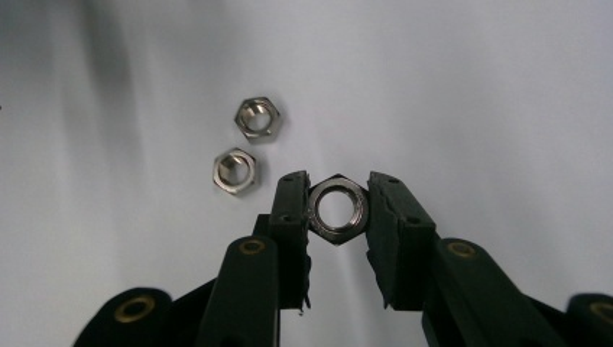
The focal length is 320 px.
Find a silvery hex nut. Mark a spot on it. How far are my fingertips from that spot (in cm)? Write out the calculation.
Where the fingertips would meet: at (330, 191), depth ≈ 11.2 cm
Silvery hex nut: at (234, 168), depth ≈ 16.6 cm
Ahead = object depth - fingertip depth = 16.6 - 11.2 = 5.4 cm
Right of the fingertips ≈ -4.6 cm
Down from the fingertips ≈ -0.9 cm
Straight-line distance = √(ahead² + right² + down²) = √(5.4² + (-4.6)² + (-0.9)²) = 7.2 cm
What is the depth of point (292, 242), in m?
0.074
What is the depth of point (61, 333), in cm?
15.7
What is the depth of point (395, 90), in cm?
16.9
